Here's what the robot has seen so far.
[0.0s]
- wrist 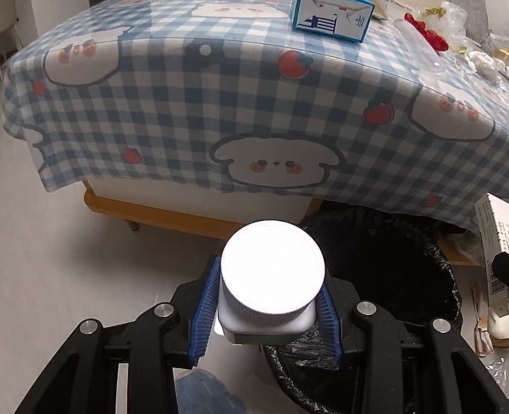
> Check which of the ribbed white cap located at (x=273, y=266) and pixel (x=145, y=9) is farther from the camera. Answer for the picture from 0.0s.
Pixel (x=145, y=9).
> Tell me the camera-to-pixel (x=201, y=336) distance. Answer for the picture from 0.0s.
7.5 centimeters.
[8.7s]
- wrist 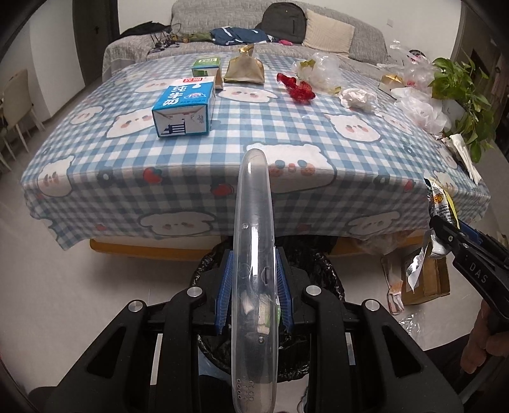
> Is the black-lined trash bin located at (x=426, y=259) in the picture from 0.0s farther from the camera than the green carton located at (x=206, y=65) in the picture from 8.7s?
Yes.
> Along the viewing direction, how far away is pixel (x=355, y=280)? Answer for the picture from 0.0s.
42.0 centimeters.
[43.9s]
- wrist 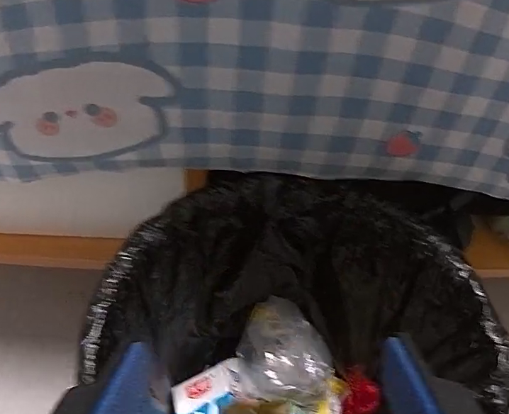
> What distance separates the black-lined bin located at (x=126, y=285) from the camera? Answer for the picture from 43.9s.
27.0 centimeters.
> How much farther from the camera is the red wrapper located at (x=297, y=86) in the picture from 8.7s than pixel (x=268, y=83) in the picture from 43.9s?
6.7 centimeters.
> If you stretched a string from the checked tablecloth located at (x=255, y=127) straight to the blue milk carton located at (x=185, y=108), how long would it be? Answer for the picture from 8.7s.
9.0 centimeters.
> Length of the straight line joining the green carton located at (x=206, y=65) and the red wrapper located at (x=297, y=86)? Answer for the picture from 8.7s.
16.1 centimeters.
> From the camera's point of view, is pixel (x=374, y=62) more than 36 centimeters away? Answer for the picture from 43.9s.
No.
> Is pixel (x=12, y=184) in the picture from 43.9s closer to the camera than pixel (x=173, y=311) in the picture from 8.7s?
No.
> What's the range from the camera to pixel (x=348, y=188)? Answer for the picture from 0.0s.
26.6 centimeters.
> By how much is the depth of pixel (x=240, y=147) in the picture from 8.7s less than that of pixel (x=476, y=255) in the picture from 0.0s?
16.3 centimeters.
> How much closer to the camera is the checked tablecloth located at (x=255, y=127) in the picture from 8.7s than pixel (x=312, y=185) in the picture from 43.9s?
8.3 centimeters.
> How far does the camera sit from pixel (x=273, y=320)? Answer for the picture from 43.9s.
40.7 centimeters.
